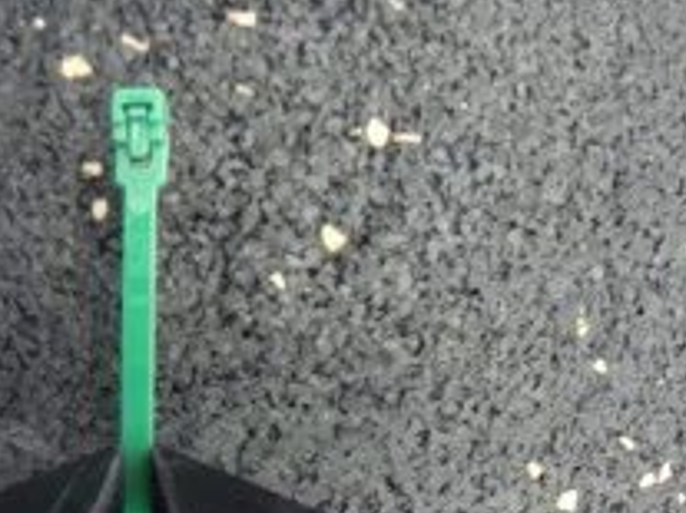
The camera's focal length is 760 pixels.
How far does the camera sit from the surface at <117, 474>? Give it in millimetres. It's roughly 92 mm from the lens.
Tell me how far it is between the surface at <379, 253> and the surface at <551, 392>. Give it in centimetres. About 4.4 cm apart.
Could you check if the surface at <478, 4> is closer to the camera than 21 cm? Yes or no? Yes.
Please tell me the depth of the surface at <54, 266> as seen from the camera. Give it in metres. It's roughly 0.124 m from the lens.
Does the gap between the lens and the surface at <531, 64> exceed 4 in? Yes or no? Yes.
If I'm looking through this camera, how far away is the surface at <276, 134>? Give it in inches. Close to 5.4 in.
